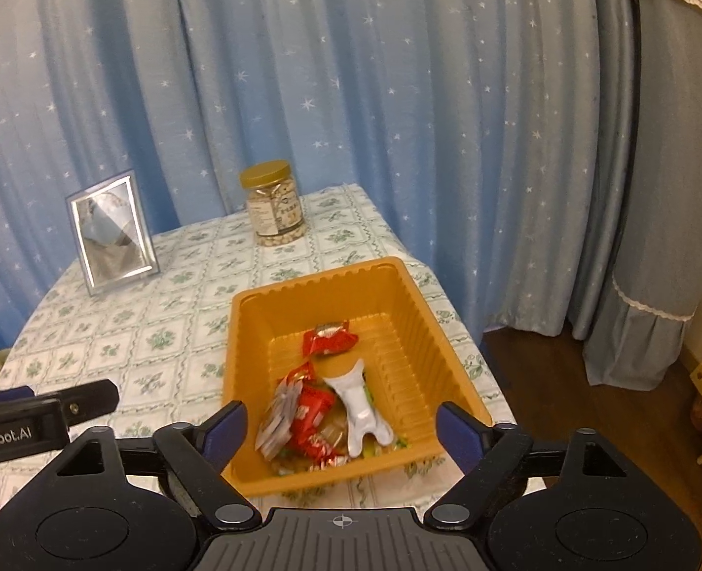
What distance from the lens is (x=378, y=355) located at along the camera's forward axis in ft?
1.363

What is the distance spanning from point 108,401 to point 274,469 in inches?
7.19

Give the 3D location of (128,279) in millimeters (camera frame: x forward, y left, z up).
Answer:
(630, 432, 19)

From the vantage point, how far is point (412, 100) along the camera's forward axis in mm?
871

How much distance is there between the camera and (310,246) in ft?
2.109

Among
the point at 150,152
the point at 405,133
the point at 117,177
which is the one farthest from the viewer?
the point at 405,133

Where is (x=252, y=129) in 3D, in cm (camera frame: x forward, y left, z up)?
(84.2, 24.0, 39.2)

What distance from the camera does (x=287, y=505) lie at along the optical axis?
0.276m

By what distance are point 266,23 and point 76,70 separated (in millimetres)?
480

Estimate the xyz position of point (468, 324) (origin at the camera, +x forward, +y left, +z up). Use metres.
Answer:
(1.210, -0.401, -0.127)

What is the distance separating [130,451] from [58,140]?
3.314ft

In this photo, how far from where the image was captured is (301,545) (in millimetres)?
46

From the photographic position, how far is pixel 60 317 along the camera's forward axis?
0.594 m

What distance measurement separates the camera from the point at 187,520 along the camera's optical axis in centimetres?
4.9

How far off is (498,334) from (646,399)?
0.692 metres

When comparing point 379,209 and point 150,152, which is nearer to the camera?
point 150,152

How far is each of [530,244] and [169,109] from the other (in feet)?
3.874

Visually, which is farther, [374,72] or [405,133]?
[405,133]

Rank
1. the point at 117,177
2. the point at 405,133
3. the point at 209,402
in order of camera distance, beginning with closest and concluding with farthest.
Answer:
the point at 209,402
the point at 117,177
the point at 405,133

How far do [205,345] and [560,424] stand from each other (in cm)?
114.9

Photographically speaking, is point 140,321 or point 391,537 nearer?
point 391,537

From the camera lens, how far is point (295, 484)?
0.235 meters

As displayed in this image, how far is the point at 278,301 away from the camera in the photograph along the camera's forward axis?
449 millimetres
